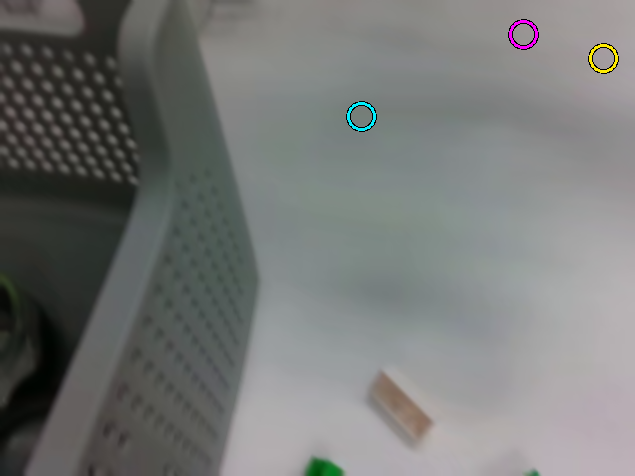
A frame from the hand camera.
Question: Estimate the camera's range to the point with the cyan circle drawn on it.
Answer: around 0.376 meters

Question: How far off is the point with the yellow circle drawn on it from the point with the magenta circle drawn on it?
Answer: around 0.052 meters

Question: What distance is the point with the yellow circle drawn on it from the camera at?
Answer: around 0.383 meters

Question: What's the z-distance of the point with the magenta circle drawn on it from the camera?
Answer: around 0.401 meters

